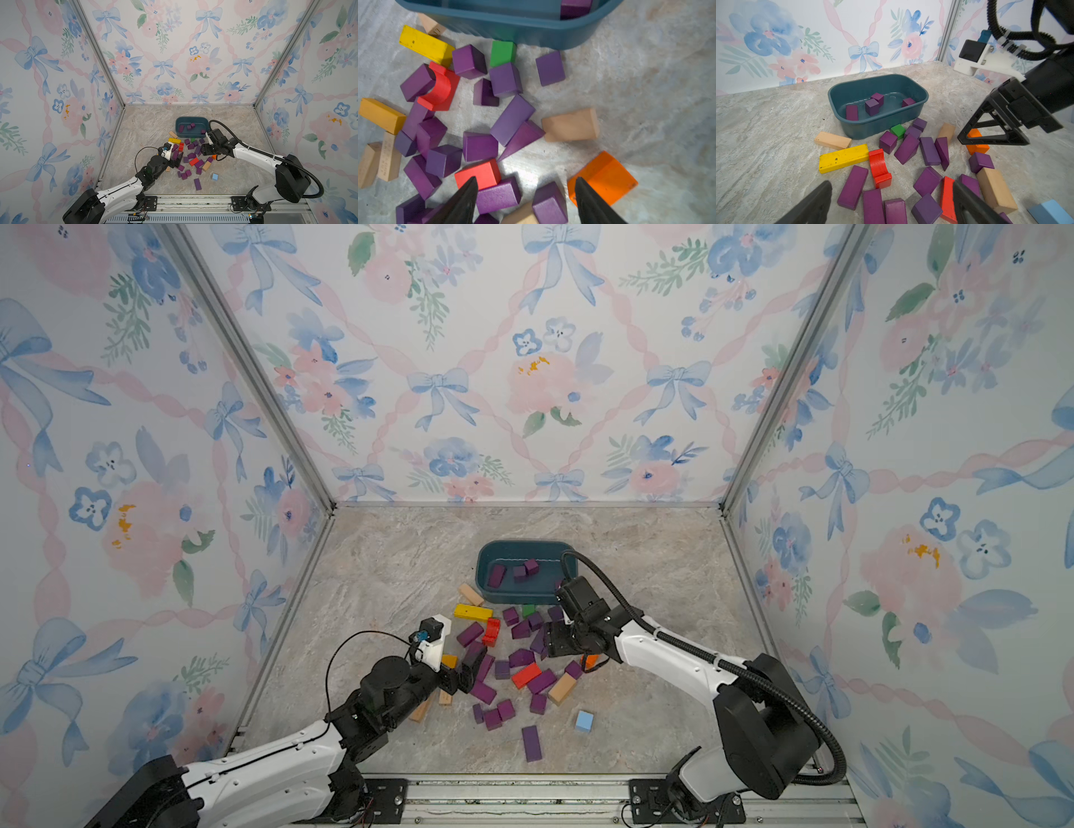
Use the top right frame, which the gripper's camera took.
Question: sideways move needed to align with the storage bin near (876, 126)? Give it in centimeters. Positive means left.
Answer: 3.5

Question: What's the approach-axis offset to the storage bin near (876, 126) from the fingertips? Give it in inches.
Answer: 6.8

